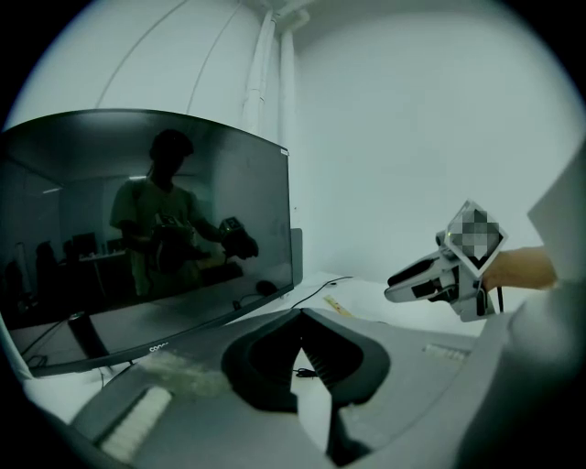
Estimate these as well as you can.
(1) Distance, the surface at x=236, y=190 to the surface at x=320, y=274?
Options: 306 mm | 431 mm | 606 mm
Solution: 606 mm
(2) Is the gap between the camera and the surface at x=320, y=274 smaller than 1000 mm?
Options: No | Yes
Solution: Yes
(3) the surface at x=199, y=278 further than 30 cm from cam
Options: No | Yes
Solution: No
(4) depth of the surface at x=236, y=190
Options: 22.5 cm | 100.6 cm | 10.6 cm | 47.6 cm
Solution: 22.5 cm
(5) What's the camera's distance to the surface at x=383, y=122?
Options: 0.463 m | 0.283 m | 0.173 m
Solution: 0.463 m
